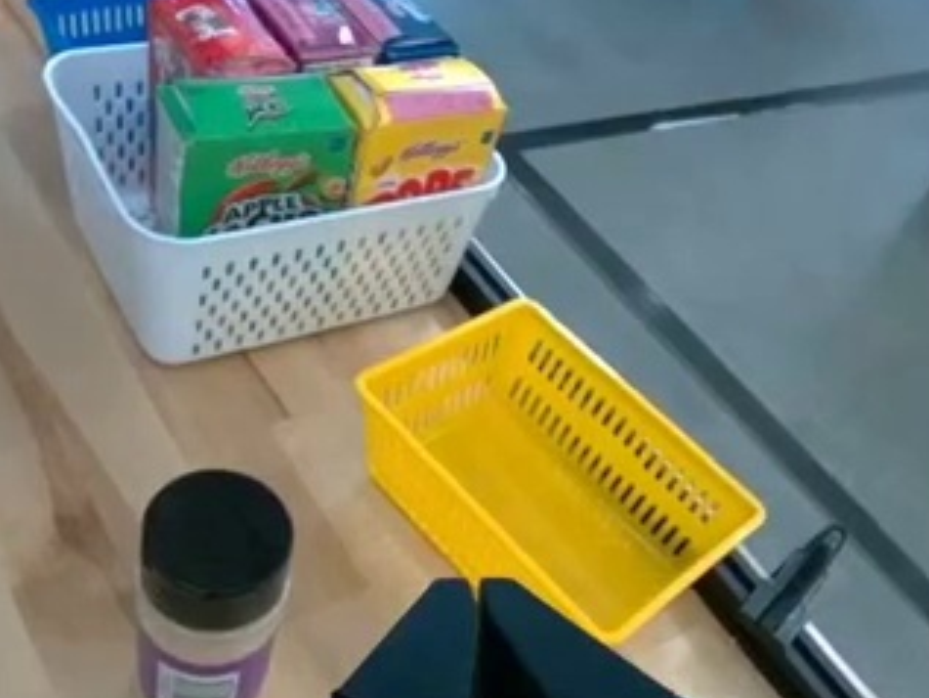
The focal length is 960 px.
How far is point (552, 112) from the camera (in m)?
2.34
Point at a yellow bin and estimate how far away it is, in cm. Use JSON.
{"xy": [570, 500], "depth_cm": 45.5}
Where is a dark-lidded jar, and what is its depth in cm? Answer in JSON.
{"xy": [218, 526], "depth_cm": 28.1}
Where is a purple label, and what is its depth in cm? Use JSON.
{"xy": [197, 693], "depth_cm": 31.8}
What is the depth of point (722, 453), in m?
1.72
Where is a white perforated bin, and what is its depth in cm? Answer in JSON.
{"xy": [238, 291], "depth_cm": 42.5}
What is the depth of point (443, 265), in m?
0.49
